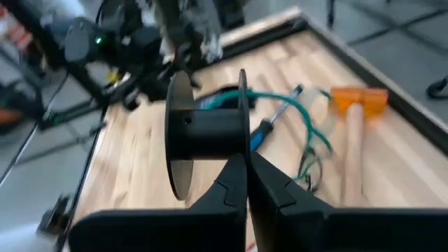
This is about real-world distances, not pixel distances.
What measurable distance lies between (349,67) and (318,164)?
0.290 m

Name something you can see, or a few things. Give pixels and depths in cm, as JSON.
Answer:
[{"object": "spool", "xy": [204, 132], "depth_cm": 12.3}]

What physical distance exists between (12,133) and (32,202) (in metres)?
1.414

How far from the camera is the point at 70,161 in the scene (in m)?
1.905

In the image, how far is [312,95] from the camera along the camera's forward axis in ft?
1.758

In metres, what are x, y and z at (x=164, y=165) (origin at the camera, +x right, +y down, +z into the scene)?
(-0.136, 0.097, 0.531)

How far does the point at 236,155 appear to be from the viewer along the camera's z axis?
97mm

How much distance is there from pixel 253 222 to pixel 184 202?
390mm

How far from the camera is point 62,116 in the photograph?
0.829 m

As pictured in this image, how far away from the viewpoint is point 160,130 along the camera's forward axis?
2.046 feet

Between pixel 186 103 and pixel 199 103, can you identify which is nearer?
pixel 186 103

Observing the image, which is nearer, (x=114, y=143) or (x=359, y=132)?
(x=359, y=132)

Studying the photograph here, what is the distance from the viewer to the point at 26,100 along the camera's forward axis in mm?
758

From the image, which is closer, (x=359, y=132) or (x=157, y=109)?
(x=359, y=132)

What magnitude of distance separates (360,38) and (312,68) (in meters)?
1.610

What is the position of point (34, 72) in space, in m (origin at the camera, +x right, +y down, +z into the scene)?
(-2.825, -0.777, 3.373)

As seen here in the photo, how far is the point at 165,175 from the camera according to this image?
0.511 meters

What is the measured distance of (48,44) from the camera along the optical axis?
0.621m
